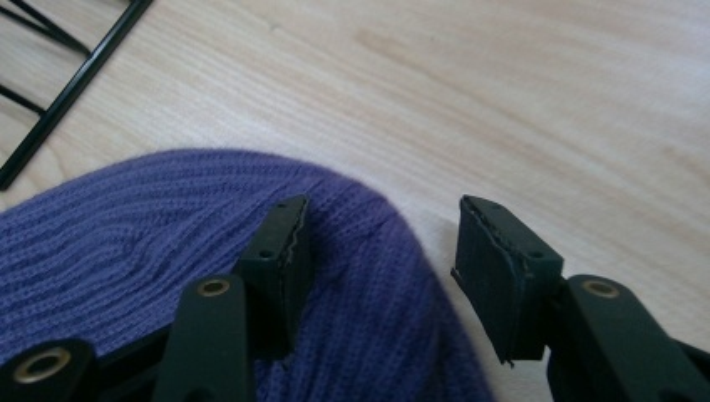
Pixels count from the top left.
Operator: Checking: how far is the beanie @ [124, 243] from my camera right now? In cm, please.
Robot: 11.1 cm
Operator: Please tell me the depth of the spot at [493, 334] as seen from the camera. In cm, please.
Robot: 7.9 cm
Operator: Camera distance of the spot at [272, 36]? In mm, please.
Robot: 149 mm
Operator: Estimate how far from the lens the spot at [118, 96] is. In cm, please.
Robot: 15.0 cm
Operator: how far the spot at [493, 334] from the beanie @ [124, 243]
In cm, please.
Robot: 10.6 cm
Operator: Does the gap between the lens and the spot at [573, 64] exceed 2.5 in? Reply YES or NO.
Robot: YES
